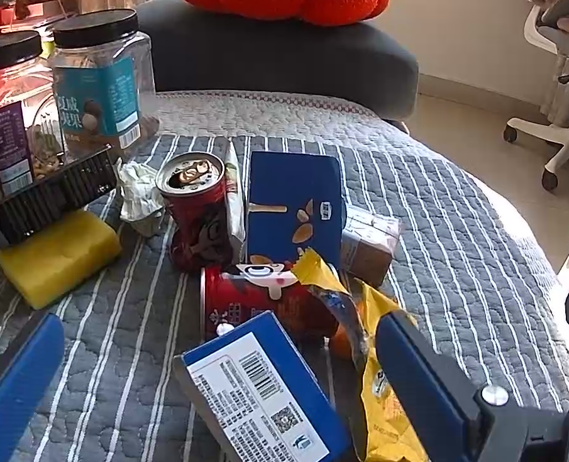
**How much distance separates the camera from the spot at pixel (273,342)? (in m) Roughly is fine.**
0.20 m

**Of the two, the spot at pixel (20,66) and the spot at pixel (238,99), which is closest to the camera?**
The spot at pixel (20,66)

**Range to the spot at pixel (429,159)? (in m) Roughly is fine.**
0.46 m

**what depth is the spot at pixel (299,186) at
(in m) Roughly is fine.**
0.28 m

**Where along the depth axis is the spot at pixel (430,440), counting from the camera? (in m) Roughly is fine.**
0.08 m

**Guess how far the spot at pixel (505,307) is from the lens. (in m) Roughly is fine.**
0.30 m

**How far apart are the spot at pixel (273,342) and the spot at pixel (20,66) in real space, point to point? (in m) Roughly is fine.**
0.29 m

